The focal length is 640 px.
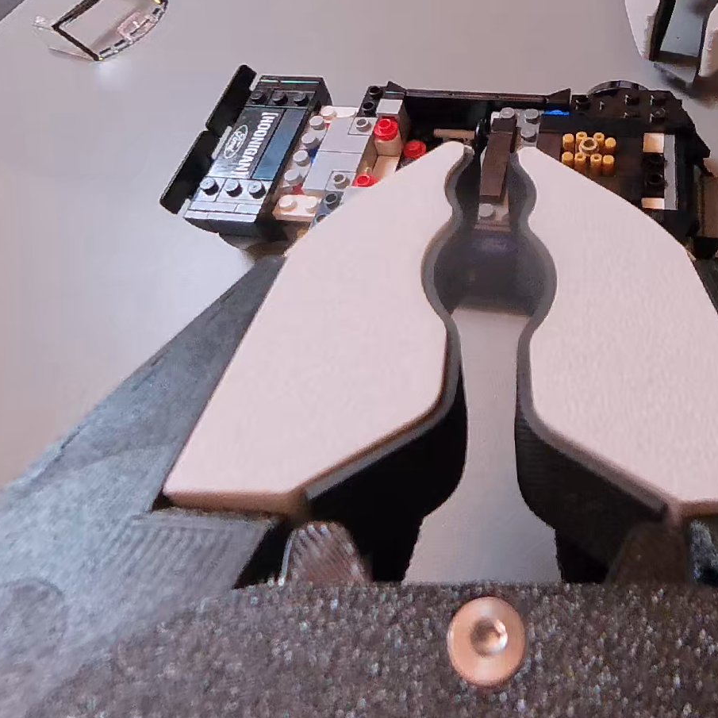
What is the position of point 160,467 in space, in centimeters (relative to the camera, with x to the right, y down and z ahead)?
(-1.9, 0.9, 7.5)

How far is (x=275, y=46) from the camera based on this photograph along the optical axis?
27.5cm

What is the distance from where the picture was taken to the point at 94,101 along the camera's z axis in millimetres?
287

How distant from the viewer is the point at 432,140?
0.695 feet

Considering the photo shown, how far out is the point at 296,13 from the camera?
0.926ft

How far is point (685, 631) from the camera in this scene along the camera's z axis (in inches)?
2.05

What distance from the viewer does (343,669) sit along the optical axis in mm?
56

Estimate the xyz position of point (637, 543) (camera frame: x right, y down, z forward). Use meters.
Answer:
(0.026, 0.016, 0.061)

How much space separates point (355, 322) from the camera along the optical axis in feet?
0.283

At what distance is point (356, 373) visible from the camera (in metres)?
0.080

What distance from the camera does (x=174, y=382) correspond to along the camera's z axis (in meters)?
0.083

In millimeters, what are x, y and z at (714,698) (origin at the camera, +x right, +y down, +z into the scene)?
(26, 24, 49)
